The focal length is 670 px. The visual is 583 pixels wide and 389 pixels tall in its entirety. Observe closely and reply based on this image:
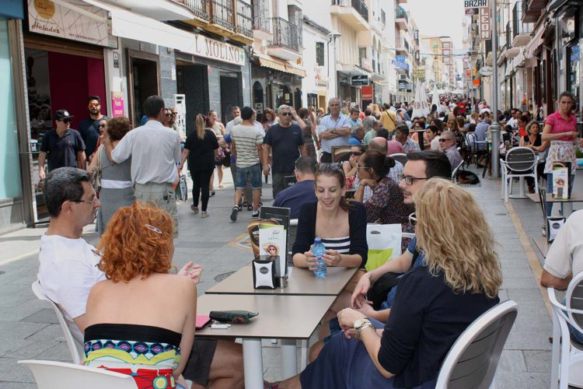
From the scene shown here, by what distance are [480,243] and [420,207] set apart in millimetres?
285

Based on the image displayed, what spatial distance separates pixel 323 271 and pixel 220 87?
18.2 metres

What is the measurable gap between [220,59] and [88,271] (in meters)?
17.2

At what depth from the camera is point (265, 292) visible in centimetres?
378

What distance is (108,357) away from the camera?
2.75 metres

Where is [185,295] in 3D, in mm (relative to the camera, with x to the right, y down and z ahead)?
(-454, 431, 2887)

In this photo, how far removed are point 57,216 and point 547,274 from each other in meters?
2.71

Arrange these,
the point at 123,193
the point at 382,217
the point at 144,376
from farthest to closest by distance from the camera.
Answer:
the point at 123,193 > the point at 382,217 > the point at 144,376

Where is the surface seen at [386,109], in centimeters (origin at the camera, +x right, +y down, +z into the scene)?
(277, -248, 1962)

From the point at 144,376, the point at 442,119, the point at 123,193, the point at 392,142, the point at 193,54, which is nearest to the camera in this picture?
the point at 144,376

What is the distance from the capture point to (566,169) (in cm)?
668

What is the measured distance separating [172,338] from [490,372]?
137 centimetres

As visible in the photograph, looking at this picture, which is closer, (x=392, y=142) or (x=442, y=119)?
(x=392, y=142)

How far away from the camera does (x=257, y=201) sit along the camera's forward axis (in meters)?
11.6

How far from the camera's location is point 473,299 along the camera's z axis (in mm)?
2781

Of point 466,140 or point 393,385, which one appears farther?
point 466,140

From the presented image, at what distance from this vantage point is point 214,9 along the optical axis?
62.3 ft

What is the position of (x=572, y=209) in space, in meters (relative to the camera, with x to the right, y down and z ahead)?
(3.25, 0.18, 7.79)

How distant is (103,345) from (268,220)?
137 centimetres

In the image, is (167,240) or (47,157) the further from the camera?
(47,157)

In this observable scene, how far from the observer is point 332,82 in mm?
39938

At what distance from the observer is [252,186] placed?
455 inches

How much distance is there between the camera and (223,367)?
11.6ft
